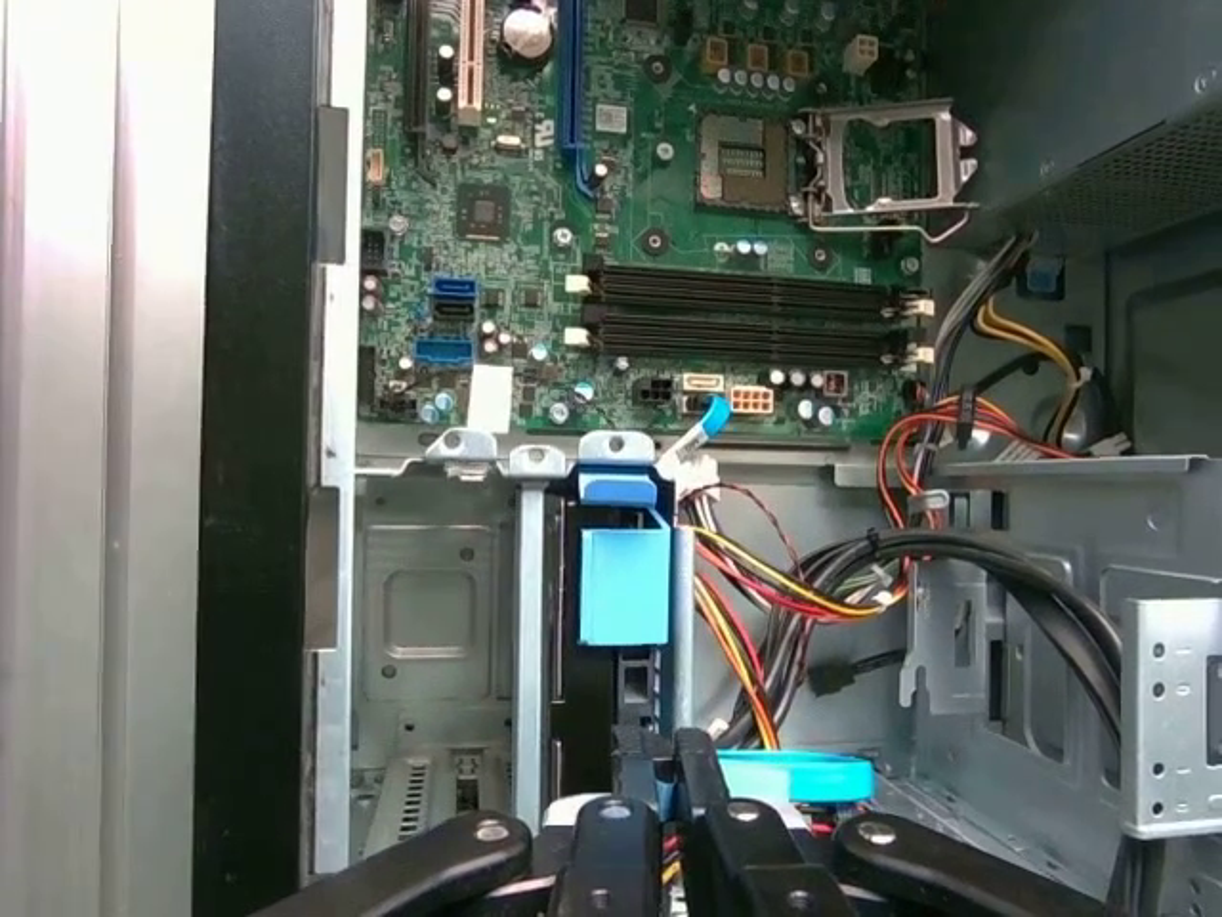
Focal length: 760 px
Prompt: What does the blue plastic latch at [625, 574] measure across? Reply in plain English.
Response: Measured across, the blue plastic latch at [625, 574] comes to 2.0 centimeters.

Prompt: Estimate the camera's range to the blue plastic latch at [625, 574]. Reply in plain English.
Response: Seen from the camera, the blue plastic latch at [625, 574] lies at a depth of 17.1 centimeters.

